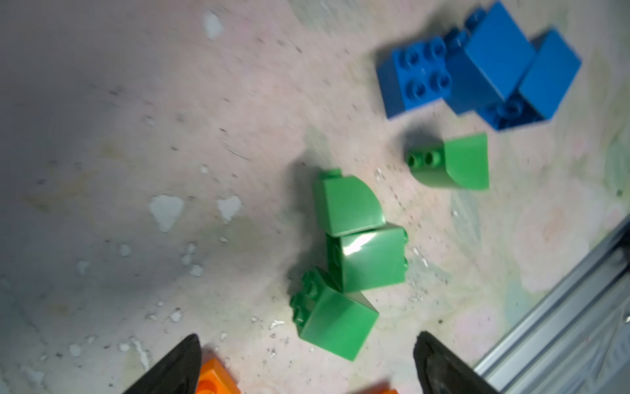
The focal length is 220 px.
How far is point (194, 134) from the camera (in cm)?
12.7
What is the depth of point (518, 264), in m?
0.187
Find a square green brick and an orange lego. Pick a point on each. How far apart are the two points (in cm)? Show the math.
Square green brick: pixel (335, 317), depth ≈ 12.5 cm
Orange lego: pixel (215, 381), depth ≈ 13.7 cm
Difference in the image plane ≈ 8.4 cm
Depth difference = 13.7 - 12.5 = 1.2 cm
Distance = √(difference in the image plane² + depth difference²) = √(8.4² + 1.2²) = 8.5 cm
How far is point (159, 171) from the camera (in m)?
0.126
